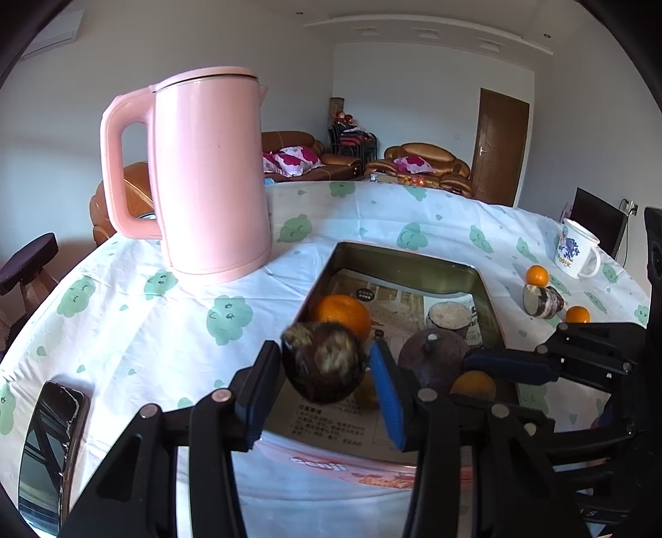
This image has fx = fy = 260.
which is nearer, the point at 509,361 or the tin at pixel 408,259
point at 509,361

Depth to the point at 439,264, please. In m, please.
0.235

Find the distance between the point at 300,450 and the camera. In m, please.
0.093

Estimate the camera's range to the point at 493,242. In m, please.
0.388

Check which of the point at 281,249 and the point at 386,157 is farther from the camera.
point at 386,157

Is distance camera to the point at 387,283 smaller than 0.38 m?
yes

